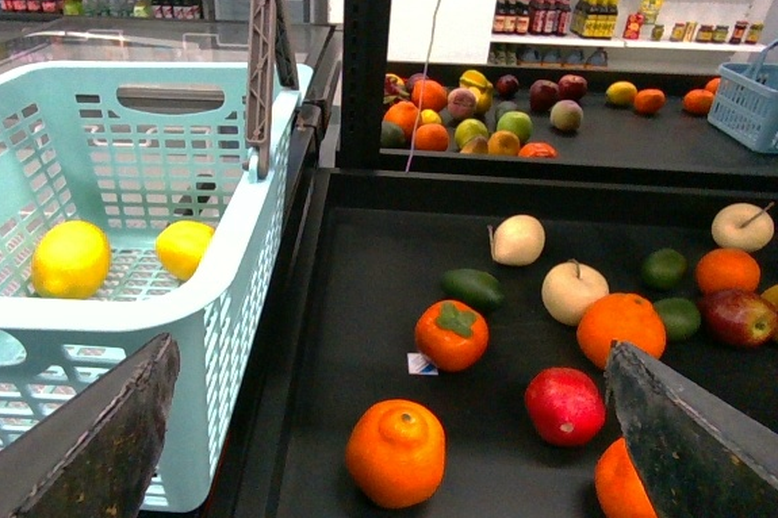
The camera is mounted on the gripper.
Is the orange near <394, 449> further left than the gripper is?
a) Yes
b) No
b
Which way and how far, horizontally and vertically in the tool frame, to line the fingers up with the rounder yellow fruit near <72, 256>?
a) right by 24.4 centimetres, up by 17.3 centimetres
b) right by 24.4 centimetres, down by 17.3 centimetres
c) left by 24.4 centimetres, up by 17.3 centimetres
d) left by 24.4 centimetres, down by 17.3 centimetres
d
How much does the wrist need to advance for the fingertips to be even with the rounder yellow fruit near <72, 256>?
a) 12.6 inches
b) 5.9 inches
a
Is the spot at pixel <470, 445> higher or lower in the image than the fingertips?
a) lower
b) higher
a
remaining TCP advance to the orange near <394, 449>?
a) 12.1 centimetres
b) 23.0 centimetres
b
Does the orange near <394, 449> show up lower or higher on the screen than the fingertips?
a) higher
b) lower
b
